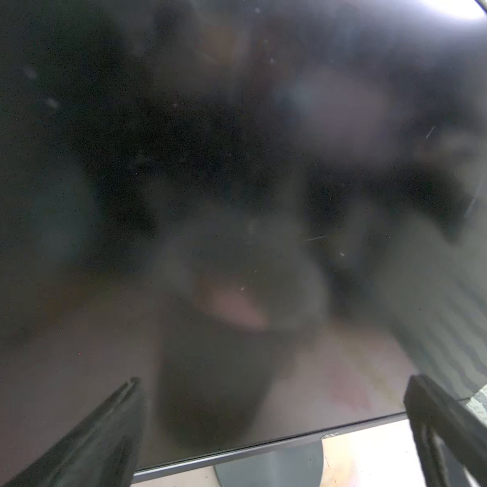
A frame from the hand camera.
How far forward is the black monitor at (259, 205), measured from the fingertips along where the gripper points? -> about 5.8 cm
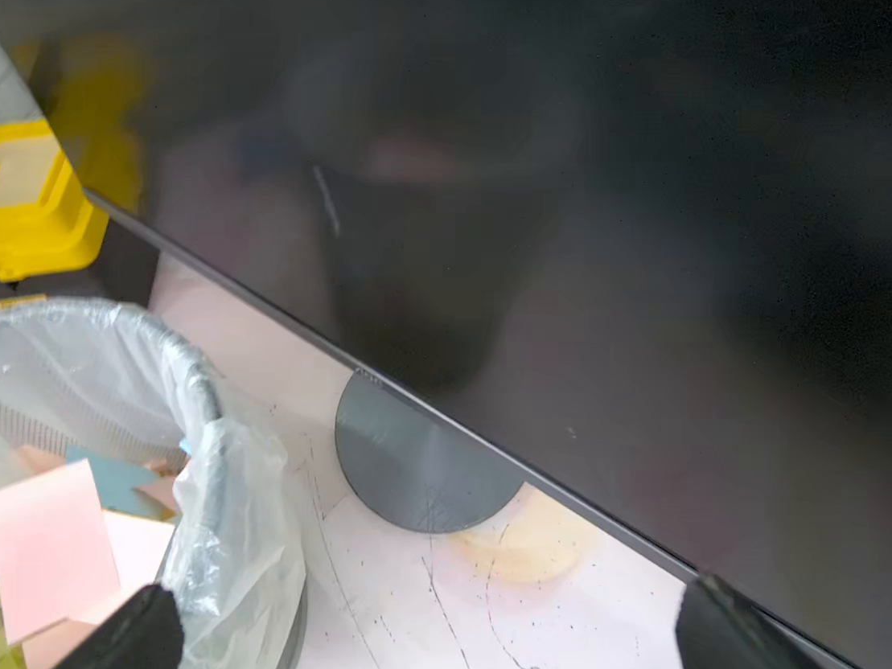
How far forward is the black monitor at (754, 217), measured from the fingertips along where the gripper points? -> about 8.5 cm
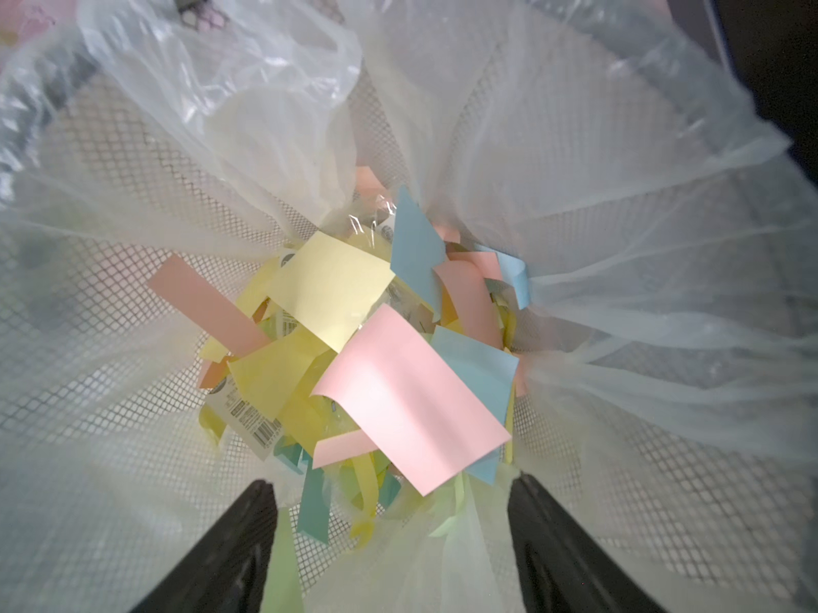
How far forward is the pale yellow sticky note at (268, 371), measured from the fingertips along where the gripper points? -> about 8.0 cm
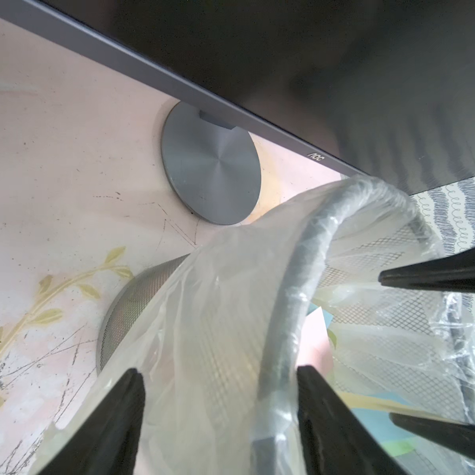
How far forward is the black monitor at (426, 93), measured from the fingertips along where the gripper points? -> about 16.8 cm
